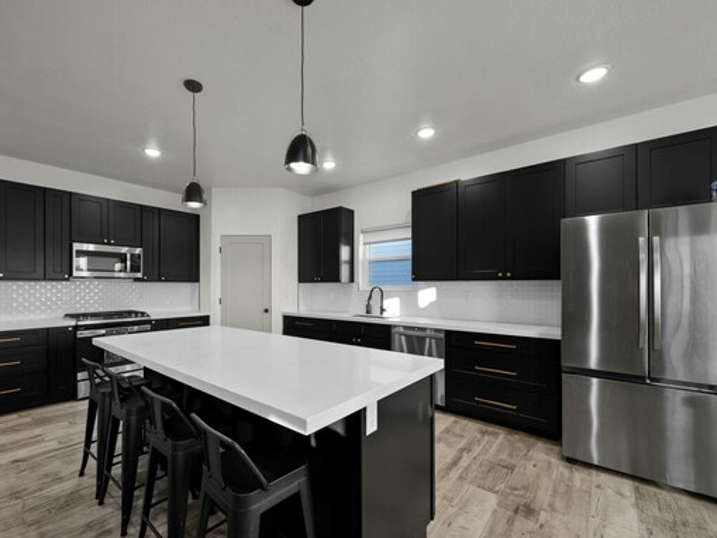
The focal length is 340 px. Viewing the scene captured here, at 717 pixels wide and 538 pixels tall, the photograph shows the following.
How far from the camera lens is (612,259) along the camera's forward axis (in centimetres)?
254

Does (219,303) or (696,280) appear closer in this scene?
(696,280)

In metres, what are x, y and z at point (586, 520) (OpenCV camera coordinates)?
(1.29, 1.44, 2.00)

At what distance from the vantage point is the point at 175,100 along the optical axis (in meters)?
2.63

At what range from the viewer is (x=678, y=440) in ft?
7.56

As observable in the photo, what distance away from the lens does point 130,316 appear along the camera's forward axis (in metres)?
4.26

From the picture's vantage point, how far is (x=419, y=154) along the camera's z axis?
3929 millimetres

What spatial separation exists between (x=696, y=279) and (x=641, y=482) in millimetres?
1415

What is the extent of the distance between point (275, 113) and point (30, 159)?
3291 mm

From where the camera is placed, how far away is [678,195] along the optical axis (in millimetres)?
2748

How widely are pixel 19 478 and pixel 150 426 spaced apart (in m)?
1.53

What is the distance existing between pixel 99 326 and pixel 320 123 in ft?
11.3

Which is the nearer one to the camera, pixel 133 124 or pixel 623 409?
pixel 623 409

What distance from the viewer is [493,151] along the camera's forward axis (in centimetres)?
389

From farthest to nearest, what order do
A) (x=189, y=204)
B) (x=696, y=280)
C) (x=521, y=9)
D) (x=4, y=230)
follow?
(x=4, y=230) → (x=189, y=204) → (x=696, y=280) → (x=521, y=9)

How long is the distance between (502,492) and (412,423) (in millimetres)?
1175

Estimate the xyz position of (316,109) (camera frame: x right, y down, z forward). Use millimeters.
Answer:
(-372, -1339, 2849)

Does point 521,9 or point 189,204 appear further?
point 189,204

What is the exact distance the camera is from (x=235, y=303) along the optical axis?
16.3 feet

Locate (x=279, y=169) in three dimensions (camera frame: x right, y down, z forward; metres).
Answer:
(-1.04, -1.28, 4.31)

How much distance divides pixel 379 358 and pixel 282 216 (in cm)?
373

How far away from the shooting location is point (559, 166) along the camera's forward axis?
3211 millimetres

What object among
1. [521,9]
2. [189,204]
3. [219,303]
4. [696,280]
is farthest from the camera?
[219,303]
